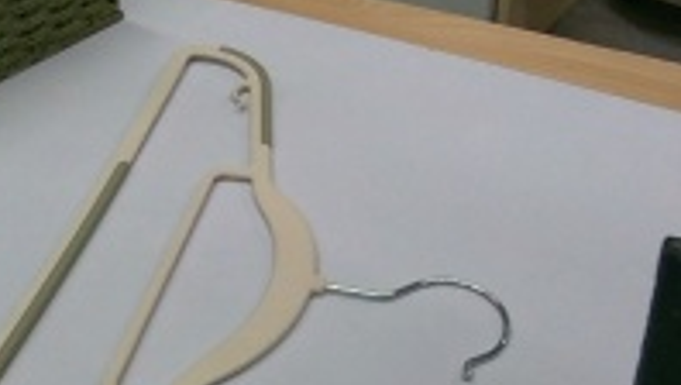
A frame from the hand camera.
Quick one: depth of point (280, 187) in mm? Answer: 383mm
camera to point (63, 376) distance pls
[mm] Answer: 284mm
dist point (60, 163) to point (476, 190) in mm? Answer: 223mm
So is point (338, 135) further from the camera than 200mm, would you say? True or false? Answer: True
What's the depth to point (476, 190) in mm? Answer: 379mm
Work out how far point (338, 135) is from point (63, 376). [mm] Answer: 203mm
